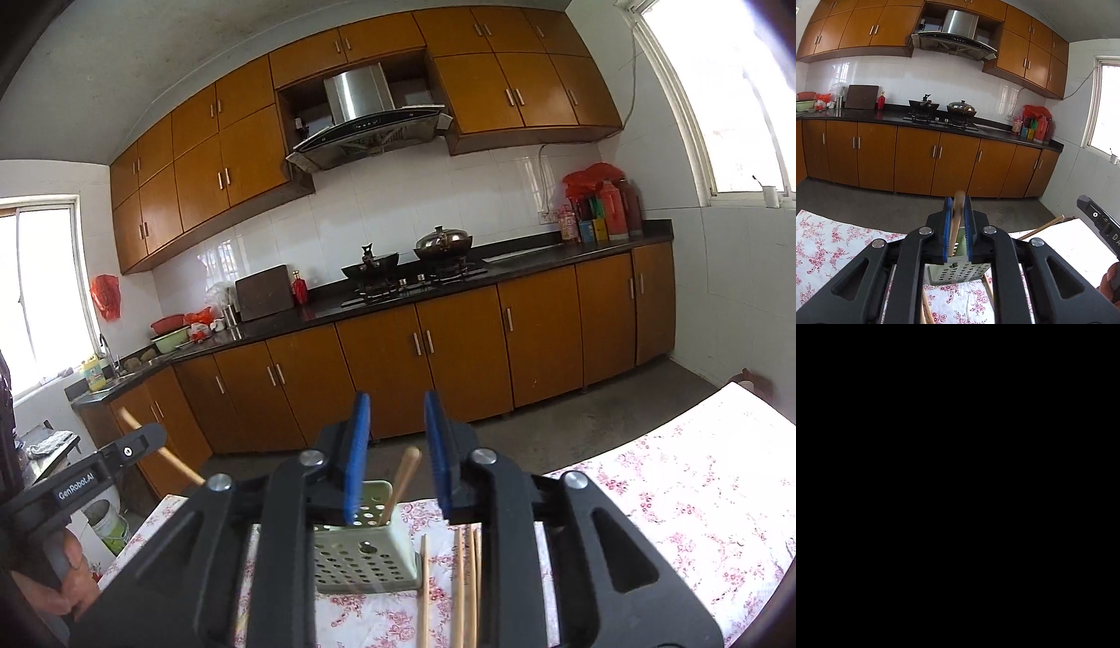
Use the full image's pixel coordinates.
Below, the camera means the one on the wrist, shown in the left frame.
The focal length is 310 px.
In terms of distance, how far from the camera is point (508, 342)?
134.9cm

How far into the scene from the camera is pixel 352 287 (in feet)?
6.138

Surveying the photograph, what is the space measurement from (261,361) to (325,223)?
0.928 metres

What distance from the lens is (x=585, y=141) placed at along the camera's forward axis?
149.6 centimetres

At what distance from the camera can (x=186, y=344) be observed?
1.772 metres

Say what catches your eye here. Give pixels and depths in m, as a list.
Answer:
- holder (365, 553): 0.222 m

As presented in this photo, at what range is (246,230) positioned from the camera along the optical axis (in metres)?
1.840

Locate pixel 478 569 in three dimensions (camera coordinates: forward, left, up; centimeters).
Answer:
(25.2, -9.2, -27.1)

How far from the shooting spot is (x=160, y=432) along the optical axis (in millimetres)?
154

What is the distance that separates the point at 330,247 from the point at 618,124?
79.17 inches

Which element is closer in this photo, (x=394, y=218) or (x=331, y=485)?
(x=331, y=485)

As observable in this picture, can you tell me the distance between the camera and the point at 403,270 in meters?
1.678

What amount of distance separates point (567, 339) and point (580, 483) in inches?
58.71

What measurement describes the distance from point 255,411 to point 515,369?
1.376 metres

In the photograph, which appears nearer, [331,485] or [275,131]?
[331,485]

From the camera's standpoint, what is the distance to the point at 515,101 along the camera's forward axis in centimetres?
121.8

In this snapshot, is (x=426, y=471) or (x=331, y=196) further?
(x=331, y=196)

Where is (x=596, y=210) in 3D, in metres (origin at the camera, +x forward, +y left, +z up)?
(1.501, -1.227, 0.707)
